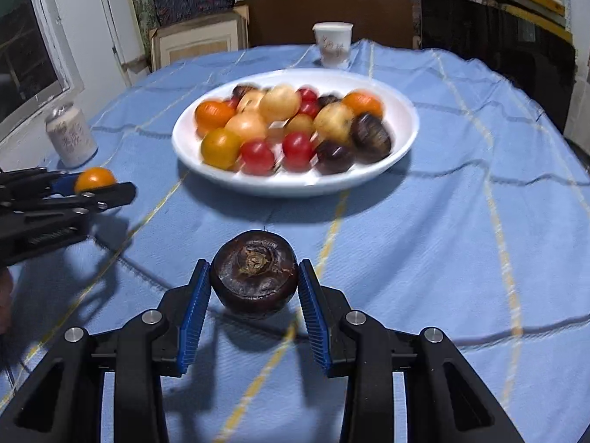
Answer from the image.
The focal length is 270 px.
Query: If you rotated this photo by 180 degrees, would the orange fruit at (361, 101) be the lower of the two, compared with the paper cup?
Result: no
Query: Which horizontal direction in the image must a gripper holding the orange fruit at (361, 101) go to deliver it to the dark brown round fruit at (254, 268), right or left?
Result: left
Query: Seen from the camera, does reaching the orange fruit at (361, 101) from its right put the hand between the dark brown round fruit at (254, 268) and the orange fruit at (361, 101)?
Result: no
Query: Would an on-camera flash light the orange fruit at (361, 101) less strongly than the paper cup?
Result: no
Query: Suppose one were moved onto the camera's line of sight to the other, both keeping their distances. Which of the paper cup or the orange fruit at (361, 101) would be blocked?
Result: the paper cup
